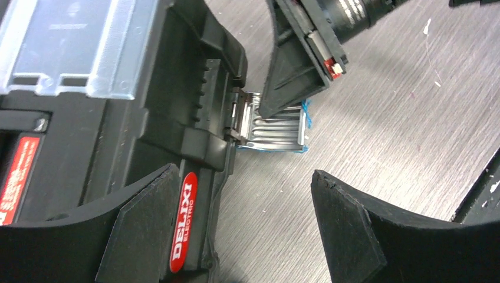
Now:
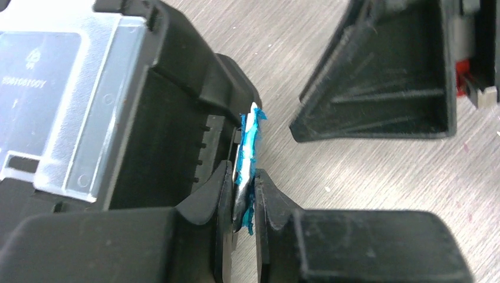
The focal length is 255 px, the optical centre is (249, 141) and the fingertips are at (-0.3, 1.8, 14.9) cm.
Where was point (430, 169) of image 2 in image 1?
[387, 114]
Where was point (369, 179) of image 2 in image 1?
[340, 126]
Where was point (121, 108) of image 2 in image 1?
[148, 36]
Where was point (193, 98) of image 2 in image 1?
[197, 38]
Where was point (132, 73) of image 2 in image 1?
[156, 11]
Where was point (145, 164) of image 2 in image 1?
[168, 75]
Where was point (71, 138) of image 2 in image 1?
[112, 57]
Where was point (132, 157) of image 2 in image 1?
[160, 68]
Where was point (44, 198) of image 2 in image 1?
[95, 102]
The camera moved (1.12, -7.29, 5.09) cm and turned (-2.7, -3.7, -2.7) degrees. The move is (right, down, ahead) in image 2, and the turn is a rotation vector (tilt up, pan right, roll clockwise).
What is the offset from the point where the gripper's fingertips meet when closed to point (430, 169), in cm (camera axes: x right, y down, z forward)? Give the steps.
Same point in image 1: (387, 114)
Lens distortion: small
Corrected for the turn = (387, 114) rotated by (2.7, 3.7, 2.7) degrees = (411, 108)
Disparity in y = 108 − 169 = -61 px
Pixels from centre = 108 − 141 = -33 px
Depth = (focal length × move down − pixels from centre × move ahead) / disparity = (255 × (-7.29) − (-33) × 5.09) / (-61) = (-1858.95 − (-167.97)) / (-61) = -1690.98 / (-61) = 27.7 cm
Right of the camera ≈ 19.9 cm
Down from the camera ≈ 3.0 cm
Offset = (right, down, depth) − fingertips = (19.9, 3.0, 27.7) − (-0.3, 1.8, 14.9) = (20.2, 1.2, 12.8) cm
Is that point where the fingertips would close? no
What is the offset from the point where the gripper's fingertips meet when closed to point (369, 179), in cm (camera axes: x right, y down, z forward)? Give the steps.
Same point in image 1: (340, 126)
Lens distortion: small
Corrected for the turn = (340, 126) rotated by (2.7, 3.7, 2.7) degrees = (360, 118)
Disparity in y = 118 − 179 = -61 px
Pixels from centre = 118 − 141 = -23 px
Depth = (focal length × move down − pixels from centre × move ahead) / disparity = (255 × (-7.29) − (-23) × 5.09) / (-61) = (-1858.95 − (-117.07)) / (-61) = -1741.88 / (-61) = 28.6 cm
Right of the camera = (x − centre x) × depth / focal length = (369 − 249) × 28.6 / 255 = 13.5 cm
Down from the camera = (y − centre y) × depth / focal length = (179 − 141) × 28.6 / 255 = 4.3 cm
Offset = (right, down, depth) − fingertips = (13.5, 4.3, 28.6) − (-0.3, 1.8, 14.9) = (13.8, 2.5, 13.7) cm
Is that point where the fingertips would close? no
